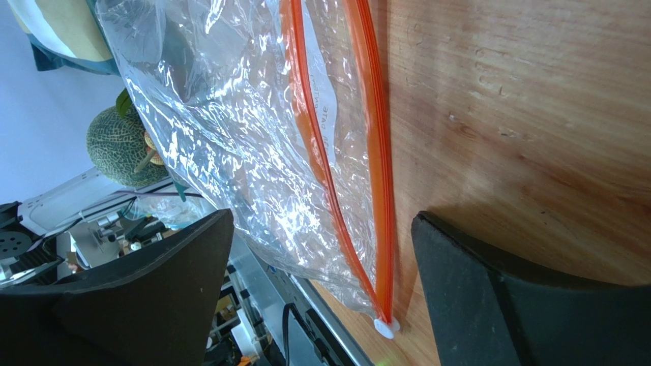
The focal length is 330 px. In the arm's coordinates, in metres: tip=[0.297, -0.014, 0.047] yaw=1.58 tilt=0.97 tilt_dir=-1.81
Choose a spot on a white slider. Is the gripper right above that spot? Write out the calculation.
White slider: pixel (386, 328)
Where the gripper would land: (374, 191)
Offset right in the image: about 0.026 m
Offset up in the image: about -0.096 m
Image right, in the arm's axes = (cos(yaw), sin(yaw)) = (cos(1.58), sin(1.58)) = (-0.009, 1.000)
Image up, in the arm's axes = (-sin(yaw), cos(yaw)) = (-1.000, -0.009)
Move = offset right * image right + offset up * image up = 0.026 * (-0.009, 1.000) + (-0.096) * (-1.000, -0.009) = (0.096, 0.027) m
Target = tip + move = (0.297, -0.014) + (0.096, 0.027) = (0.393, 0.013) m
Length of the move = sqrt(0.096^2 + 0.027^2) = 0.100 m
Lined up (within 0.02 m)? 0.100 >= 0.02, so no
